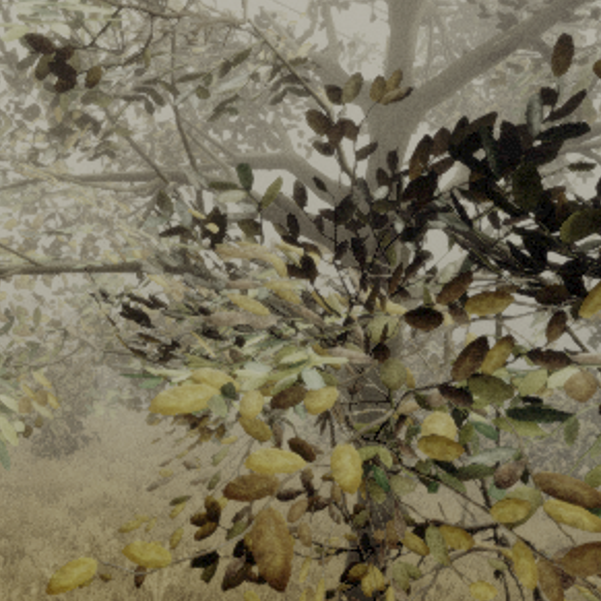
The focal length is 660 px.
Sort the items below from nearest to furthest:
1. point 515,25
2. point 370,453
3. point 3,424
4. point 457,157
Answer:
1. point 457,157
2. point 370,453
3. point 3,424
4. point 515,25

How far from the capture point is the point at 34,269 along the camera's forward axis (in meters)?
4.73

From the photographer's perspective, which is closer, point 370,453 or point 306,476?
point 370,453

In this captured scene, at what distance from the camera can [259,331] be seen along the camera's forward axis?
23.1ft

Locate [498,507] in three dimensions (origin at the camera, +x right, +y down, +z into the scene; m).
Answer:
(0.53, 0.59, 1.93)

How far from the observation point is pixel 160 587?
6207 millimetres

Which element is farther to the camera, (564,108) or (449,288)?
(564,108)

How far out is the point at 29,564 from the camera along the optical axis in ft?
20.1

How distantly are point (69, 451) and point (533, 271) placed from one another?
10711 mm

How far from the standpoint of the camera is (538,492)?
7.09ft

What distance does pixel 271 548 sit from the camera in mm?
1718

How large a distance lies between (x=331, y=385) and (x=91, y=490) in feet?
25.5

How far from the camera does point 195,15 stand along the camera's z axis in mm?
3228

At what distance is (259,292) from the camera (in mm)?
4170

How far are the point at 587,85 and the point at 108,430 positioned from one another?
11.2 meters

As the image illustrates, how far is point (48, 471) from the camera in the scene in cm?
966

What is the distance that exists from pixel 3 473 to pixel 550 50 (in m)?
8.89

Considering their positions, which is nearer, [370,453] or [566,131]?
[370,453]

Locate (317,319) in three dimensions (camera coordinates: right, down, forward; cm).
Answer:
(4, 8, 261)

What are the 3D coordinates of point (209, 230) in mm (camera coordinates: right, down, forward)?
(-484, -348, 3373)

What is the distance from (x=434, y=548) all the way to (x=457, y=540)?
8cm

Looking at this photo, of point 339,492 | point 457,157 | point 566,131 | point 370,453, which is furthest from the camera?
point 339,492

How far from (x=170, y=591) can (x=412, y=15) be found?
613 centimetres
